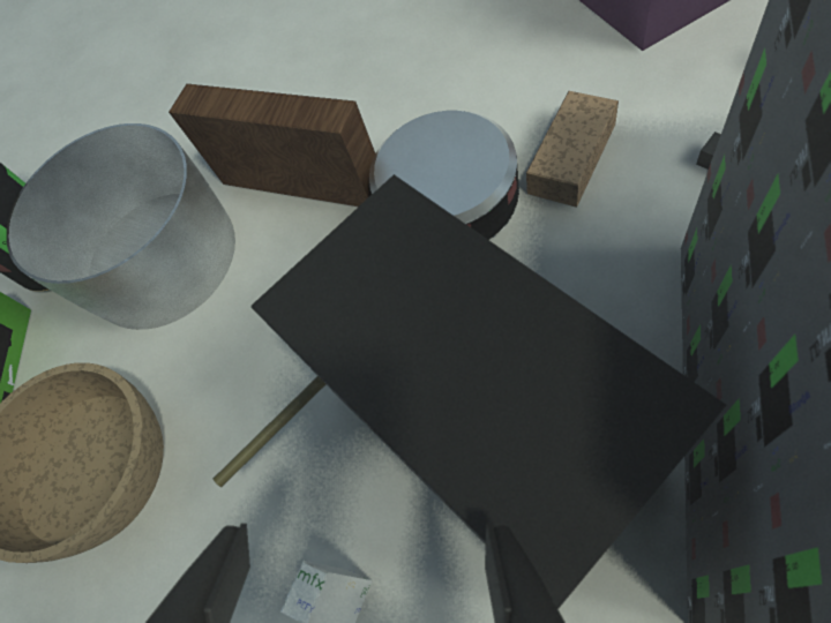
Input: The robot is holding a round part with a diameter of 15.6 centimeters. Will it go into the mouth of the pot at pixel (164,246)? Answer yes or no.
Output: no
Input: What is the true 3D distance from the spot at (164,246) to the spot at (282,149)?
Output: 8.7 centimeters
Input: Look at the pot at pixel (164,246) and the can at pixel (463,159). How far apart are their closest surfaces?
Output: 9.5 centimeters
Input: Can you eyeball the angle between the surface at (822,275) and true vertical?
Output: 0 deg
